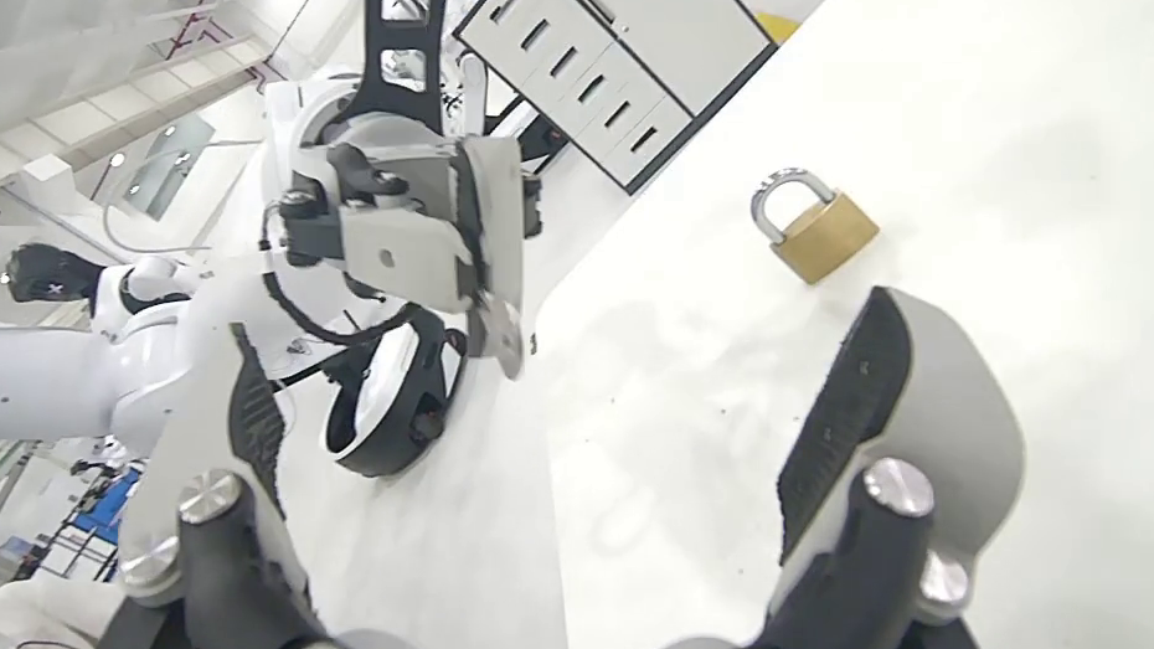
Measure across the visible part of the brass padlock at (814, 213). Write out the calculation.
Real size ≈ 4.3 cm
Edge pixels: (774, 254), (838, 190)
Size in pixels = √((838 − 774)² + (254 − 190)²) = 91 px
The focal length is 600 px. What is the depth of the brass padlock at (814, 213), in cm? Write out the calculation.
Distance from the camera = focal length × real size ÷ size in pixels = 600 × 4.3 ÷ 91 = 28.4 cm
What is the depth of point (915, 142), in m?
0.307
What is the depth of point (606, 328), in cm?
46.4
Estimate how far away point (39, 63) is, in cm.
448.0
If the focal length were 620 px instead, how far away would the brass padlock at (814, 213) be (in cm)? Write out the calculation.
Distance from the camera = focal length × real size ÷ size in pixels = 620 × 4.3 ÷ 91 = 29.3 cm
